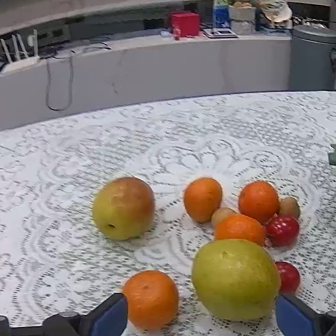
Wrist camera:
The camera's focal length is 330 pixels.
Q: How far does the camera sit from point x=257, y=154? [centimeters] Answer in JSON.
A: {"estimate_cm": 45.3}
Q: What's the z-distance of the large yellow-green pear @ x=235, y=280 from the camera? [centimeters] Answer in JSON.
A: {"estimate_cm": 22.0}
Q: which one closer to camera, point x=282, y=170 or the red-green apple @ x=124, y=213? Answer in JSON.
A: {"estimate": "red-green apple @ x=124, y=213"}
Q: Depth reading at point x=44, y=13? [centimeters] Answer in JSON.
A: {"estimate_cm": 159.2}
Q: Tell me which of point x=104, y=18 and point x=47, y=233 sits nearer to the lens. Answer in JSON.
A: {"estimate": "point x=47, y=233"}
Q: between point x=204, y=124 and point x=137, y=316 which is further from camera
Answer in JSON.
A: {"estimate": "point x=204, y=124"}
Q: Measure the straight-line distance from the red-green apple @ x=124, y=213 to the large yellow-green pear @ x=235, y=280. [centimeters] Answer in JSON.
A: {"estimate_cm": 12.9}
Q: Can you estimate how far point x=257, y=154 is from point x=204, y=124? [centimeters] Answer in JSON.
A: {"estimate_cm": 12.0}
